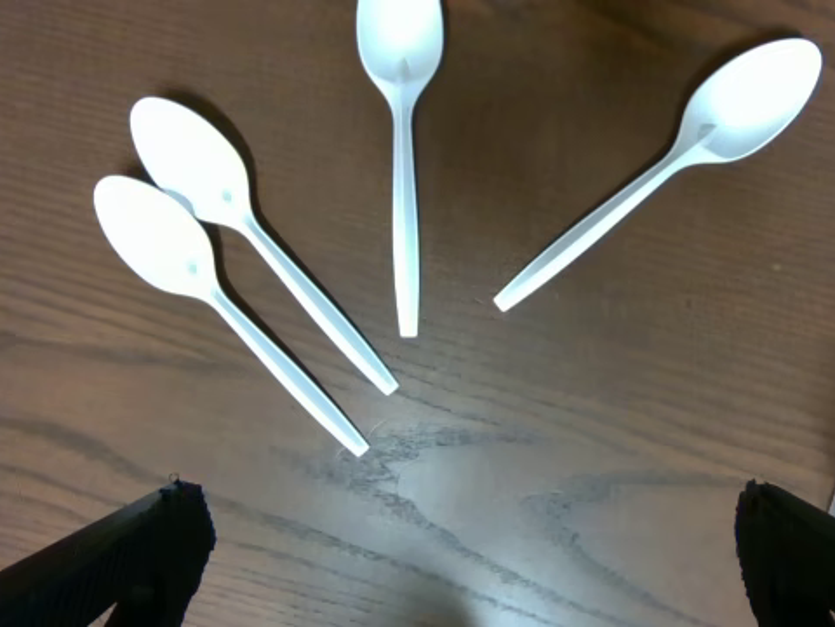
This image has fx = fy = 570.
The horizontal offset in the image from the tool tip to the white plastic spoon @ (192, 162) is 12 cm left.
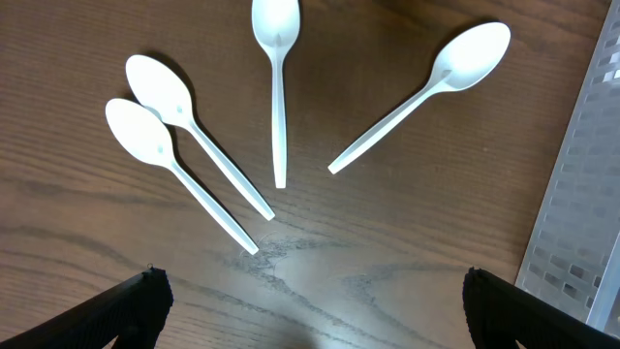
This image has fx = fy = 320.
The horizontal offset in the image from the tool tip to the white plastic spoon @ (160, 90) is 12 cm left.
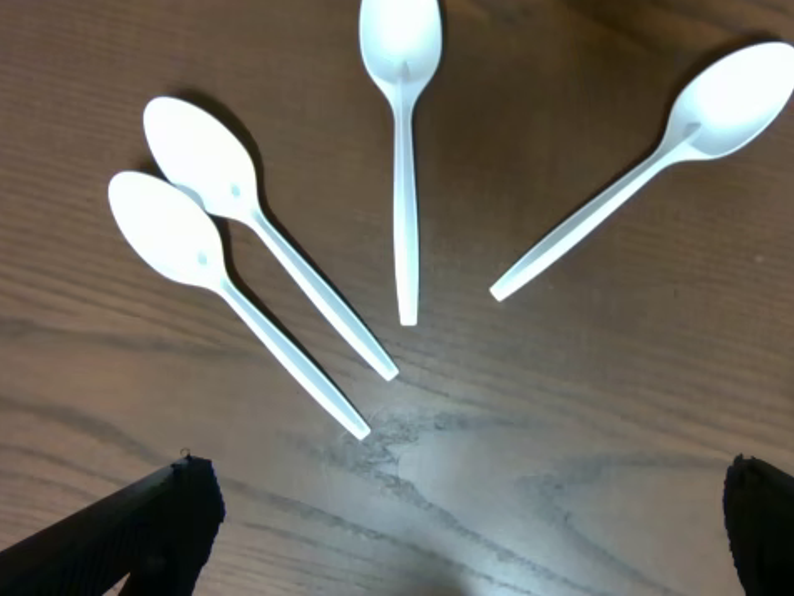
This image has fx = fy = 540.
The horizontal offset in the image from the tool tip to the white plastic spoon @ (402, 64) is 3 cm left.
